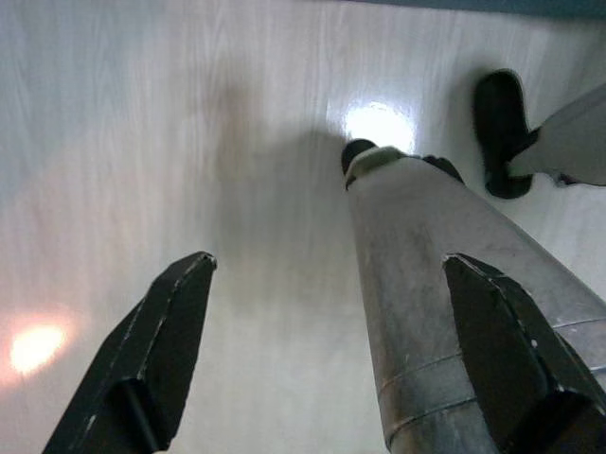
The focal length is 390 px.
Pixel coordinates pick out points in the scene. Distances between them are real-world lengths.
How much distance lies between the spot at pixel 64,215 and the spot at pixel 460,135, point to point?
62.5 centimetres
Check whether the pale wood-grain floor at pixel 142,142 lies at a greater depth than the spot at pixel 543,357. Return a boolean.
True
